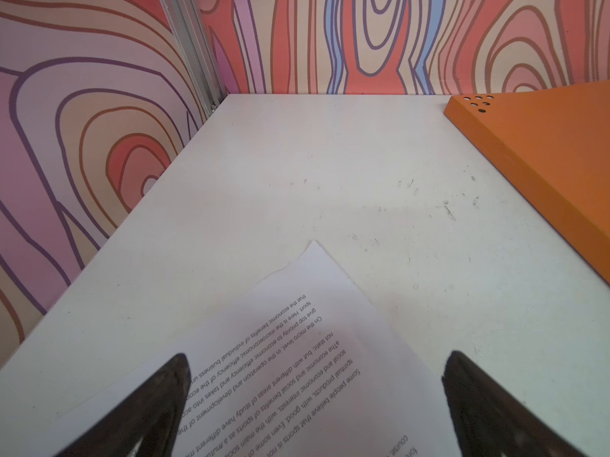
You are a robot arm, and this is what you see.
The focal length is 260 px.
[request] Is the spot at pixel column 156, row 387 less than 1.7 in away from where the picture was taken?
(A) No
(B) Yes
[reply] A
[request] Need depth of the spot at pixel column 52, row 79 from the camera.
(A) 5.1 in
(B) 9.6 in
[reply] B
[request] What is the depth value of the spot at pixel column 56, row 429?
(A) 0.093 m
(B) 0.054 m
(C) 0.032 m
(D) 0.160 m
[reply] D
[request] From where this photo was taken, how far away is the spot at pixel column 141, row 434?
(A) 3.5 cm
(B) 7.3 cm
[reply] B
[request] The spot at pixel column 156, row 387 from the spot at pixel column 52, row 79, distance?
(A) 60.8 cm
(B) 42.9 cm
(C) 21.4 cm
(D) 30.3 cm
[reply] D
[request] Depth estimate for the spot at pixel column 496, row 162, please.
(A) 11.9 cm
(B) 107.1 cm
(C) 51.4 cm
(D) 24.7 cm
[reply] D
